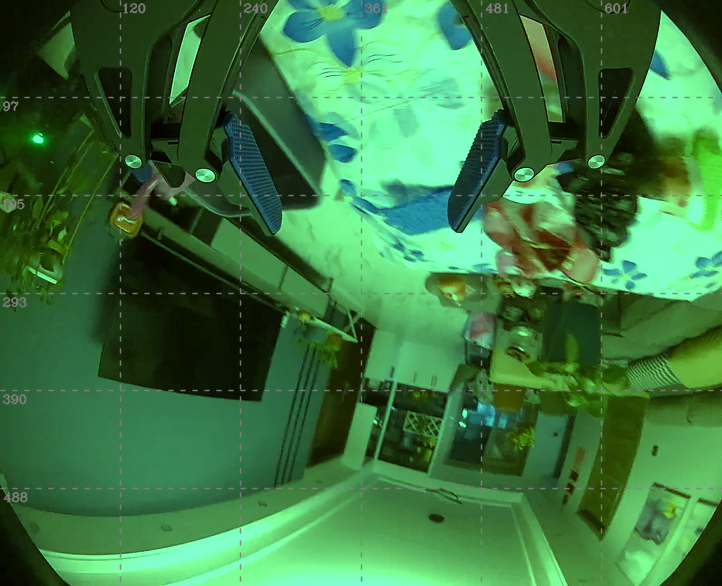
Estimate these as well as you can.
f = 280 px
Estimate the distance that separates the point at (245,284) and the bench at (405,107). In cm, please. 189 centimeters
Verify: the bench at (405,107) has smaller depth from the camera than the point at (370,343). yes
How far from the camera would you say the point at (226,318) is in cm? 175 centimeters
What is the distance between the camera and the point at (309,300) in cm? 222 centimeters
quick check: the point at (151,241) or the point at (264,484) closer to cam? the point at (151,241)
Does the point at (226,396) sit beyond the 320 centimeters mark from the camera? no
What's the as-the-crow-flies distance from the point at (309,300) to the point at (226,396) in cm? 102 centimeters
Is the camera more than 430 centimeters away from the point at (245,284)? no
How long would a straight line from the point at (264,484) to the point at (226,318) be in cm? 201 centimeters
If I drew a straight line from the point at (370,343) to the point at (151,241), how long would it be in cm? 376 centimeters
